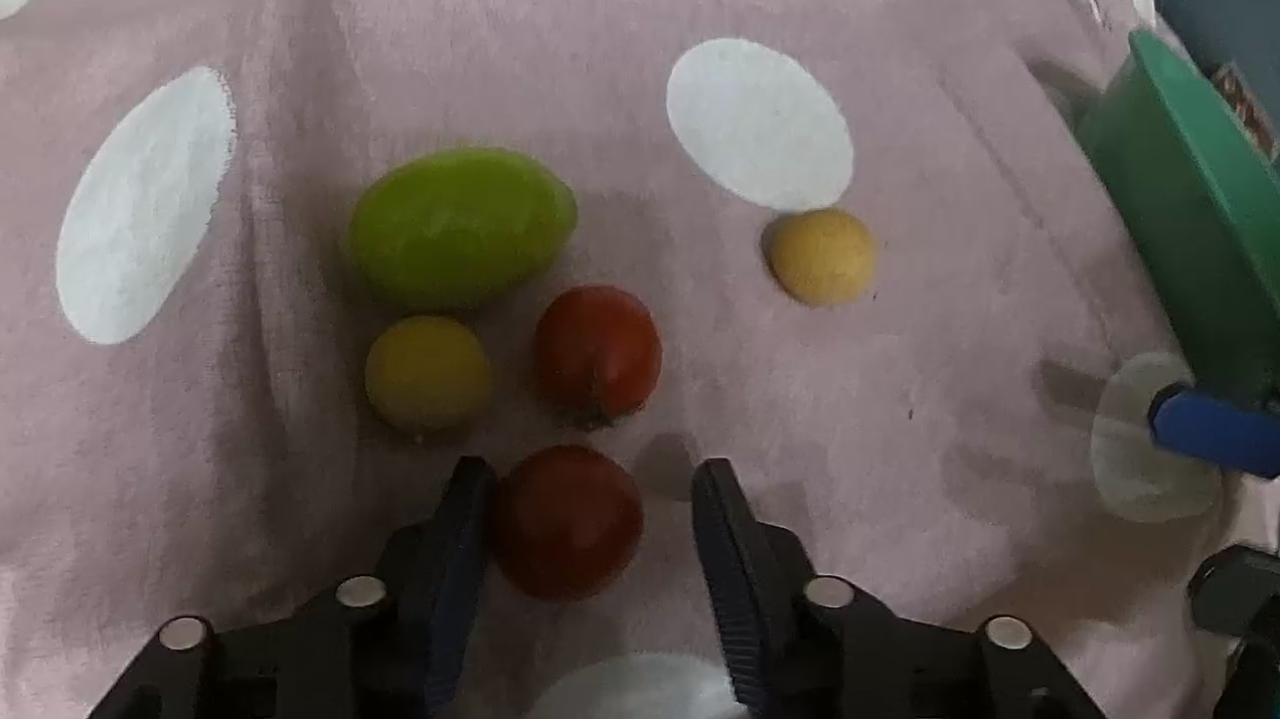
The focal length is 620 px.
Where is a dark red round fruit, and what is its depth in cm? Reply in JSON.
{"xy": [565, 515], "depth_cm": 10.5}
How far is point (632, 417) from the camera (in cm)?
13.9
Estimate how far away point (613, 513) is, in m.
0.107
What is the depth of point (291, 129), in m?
0.124
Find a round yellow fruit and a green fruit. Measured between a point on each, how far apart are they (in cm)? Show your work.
Round yellow fruit: at (431, 379), depth ≈ 11.2 cm
Green fruit: at (448, 229), depth ≈ 11.6 cm
Difference across the image ≈ 2.8 cm
Depth difference = 11.6 − 11.2 = 0.4 cm
Straight-line distance = √(difference across the image² + depth difference²) = √(2.8² + 0.4²) = 2.8 cm
